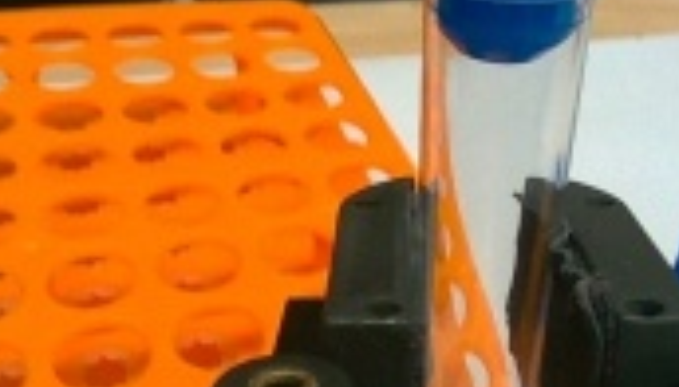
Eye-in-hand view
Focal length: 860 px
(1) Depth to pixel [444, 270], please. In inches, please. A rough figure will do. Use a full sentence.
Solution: Pixel [444, 270] is at a depth of 3 inches.
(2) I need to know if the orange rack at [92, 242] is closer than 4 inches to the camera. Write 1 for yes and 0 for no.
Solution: 0
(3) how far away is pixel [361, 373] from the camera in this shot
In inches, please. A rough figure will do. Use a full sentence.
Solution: The estimated depth of pixel [361, 373] from the camera is 3 inches.
